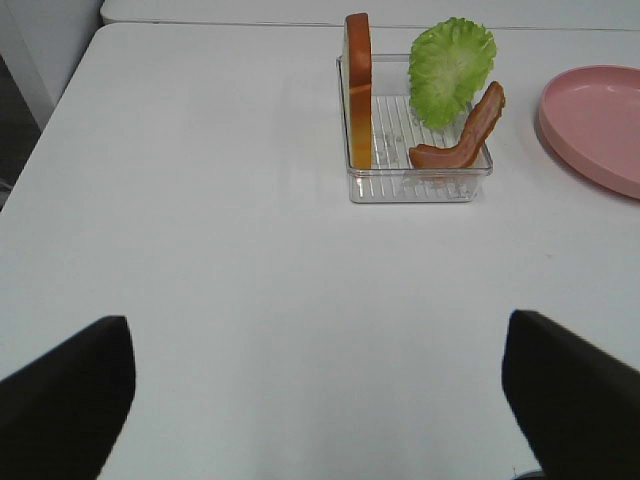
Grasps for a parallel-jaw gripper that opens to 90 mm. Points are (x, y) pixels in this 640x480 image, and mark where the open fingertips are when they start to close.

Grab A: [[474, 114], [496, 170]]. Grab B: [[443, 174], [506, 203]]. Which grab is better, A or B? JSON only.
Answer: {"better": "B", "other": "slips"}

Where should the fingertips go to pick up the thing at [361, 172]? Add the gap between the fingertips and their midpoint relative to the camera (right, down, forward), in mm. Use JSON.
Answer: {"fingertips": [[474, 93], [493, 144]], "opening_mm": 75, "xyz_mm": [155, -95, 466]}

